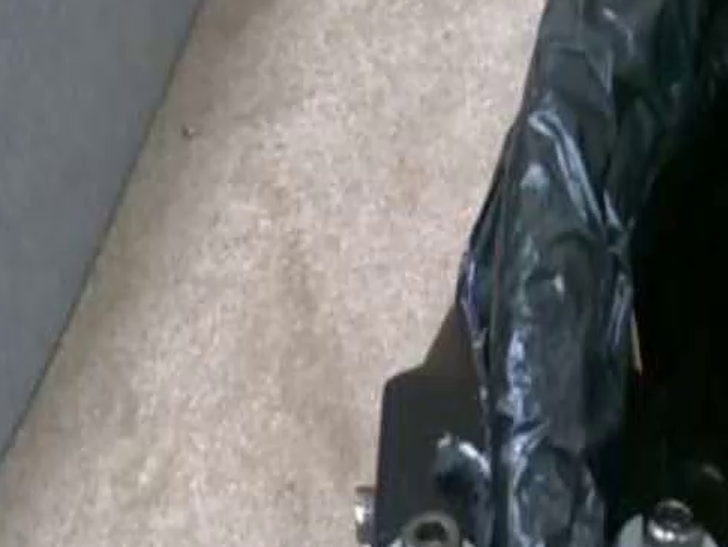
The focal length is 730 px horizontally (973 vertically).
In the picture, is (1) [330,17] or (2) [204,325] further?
(1) [330,17]

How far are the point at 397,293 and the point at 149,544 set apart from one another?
0.195 meters

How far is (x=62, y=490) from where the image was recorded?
18.56 inches

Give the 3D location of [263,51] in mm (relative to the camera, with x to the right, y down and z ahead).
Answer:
(-83, -138, 638)

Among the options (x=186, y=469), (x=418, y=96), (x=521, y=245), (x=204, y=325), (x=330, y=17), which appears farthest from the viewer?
(x=330, y=17)

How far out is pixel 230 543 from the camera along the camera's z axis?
428 millimetres

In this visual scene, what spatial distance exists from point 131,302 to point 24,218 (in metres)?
0.081

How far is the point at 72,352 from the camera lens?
1.722ft

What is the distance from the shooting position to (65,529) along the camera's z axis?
457 millimetres

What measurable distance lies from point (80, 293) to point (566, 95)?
0.489 metres

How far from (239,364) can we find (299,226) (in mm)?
92

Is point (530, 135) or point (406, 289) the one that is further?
point (406, 289)

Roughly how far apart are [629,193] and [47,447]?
0.460 m

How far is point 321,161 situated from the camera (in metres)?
0.561

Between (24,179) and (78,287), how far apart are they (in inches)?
3.16

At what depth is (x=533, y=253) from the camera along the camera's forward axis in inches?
4.47

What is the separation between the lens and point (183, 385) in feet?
1.607

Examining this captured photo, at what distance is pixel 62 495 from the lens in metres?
0.470

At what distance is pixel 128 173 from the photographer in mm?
593

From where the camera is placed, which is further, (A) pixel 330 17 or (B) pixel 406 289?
(A) pixel 330 17

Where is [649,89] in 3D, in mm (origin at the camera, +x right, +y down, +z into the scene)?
(48, -23, 124)

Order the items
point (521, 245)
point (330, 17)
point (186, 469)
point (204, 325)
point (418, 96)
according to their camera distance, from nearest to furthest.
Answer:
point (521, 245)
point (186, 469)
point (204, 325)
point (418, 96)
point (330, 17)

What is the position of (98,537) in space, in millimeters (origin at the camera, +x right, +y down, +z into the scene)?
(-163, 122, 450)
